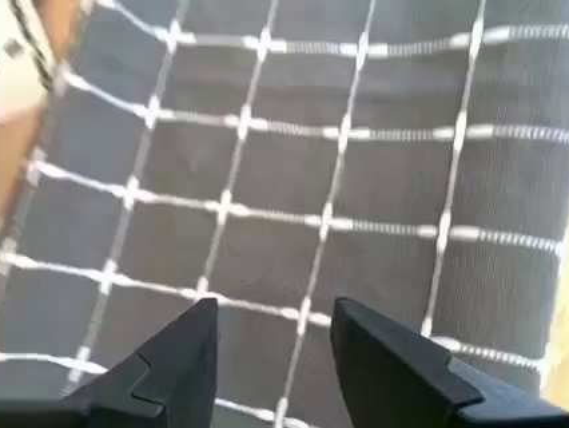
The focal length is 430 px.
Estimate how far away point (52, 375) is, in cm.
15.9
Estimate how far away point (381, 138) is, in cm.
15.5
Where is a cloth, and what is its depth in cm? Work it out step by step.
Location: (303, 151)
Edge pixels: (3, 240), (562, 240)
Apparent size = 562 - 3 = 559 px
Real size ≈ 19.7 cm
Distance = focal length · real size / apparent size = 430 · 19.7 / 559 = 15.2 cm
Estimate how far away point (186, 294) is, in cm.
15.7
